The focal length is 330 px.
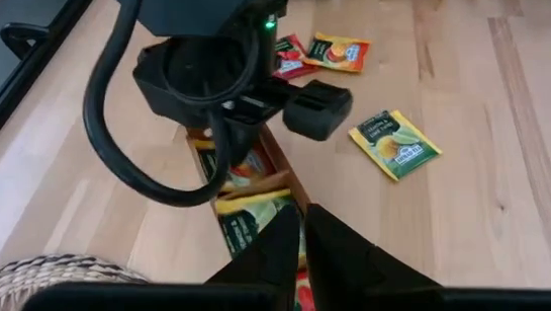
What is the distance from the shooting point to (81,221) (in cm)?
33.7

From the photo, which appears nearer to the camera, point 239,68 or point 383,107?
point 239,68

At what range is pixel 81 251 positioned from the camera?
0.318m

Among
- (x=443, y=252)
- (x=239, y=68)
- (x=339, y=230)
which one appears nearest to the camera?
(x=339, y=230)

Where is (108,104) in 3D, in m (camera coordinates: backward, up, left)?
(-0.428, 0.067, 0.221)

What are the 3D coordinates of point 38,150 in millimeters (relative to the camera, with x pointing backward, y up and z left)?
(-395, 6, 293)

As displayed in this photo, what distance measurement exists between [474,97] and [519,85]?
0.056 m

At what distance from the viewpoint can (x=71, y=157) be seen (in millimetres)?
385

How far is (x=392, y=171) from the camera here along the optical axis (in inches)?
13.23

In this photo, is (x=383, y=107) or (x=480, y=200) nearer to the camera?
(x=480, y=200)

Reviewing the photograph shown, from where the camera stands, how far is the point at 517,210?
30.5 centimetres

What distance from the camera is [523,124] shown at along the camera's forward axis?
0.355 metres

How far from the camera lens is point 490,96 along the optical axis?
1.241 feet

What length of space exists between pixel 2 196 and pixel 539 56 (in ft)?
2.154

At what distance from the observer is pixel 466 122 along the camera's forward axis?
36.3cm

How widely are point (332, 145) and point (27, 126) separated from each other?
15.44 inches

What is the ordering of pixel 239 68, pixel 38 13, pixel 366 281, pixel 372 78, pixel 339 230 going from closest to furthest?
pixel 366 281
pixel 339 230
pixel 239 68
pixel 372 78
pixel 38 13

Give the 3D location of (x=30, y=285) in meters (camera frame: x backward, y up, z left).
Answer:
(-0.296, -0.122, 0.230)

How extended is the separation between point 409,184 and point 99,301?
0.332 metres

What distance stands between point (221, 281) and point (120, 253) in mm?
301

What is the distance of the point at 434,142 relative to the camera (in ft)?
1.158

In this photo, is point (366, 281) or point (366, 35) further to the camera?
point (366, 35)

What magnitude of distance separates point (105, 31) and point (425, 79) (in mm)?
478
